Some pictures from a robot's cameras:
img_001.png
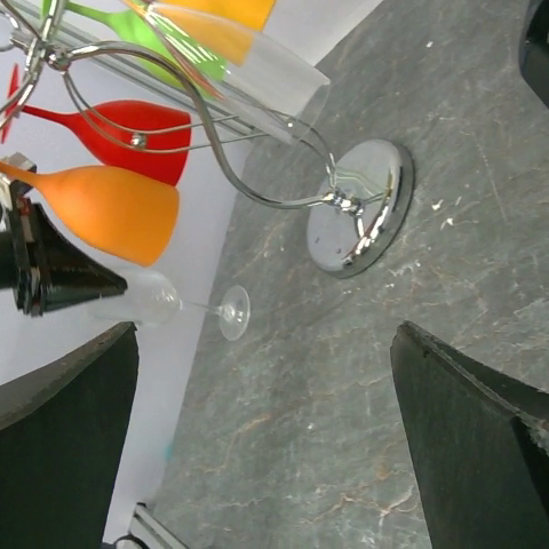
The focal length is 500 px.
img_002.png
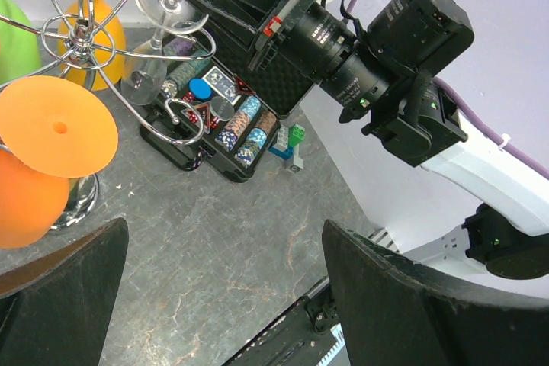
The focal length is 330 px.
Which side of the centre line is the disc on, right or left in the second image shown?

left

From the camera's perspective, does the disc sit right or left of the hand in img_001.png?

right

